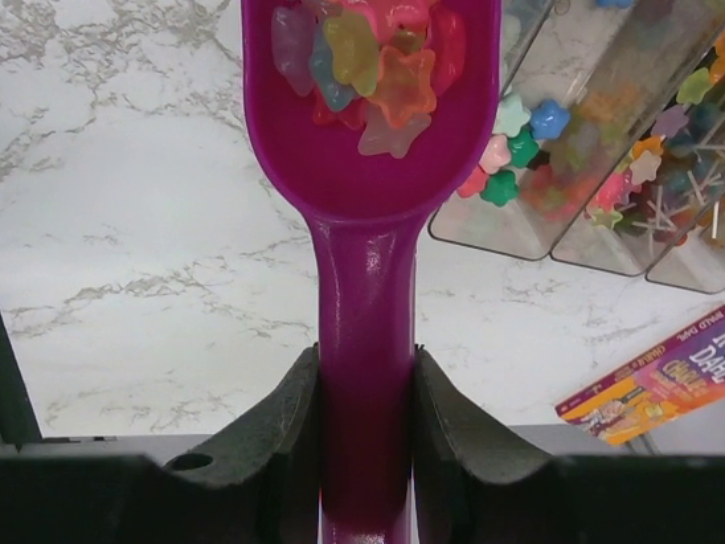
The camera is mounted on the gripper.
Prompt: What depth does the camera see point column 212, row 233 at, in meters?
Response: Around 0.325 meters

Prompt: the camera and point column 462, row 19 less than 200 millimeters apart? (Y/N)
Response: Y

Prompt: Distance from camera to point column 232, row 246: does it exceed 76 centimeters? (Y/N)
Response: N

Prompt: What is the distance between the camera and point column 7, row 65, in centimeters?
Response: Around 24.2 centimeters

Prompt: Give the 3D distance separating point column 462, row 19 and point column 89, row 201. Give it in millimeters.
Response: Around 257 millimeters

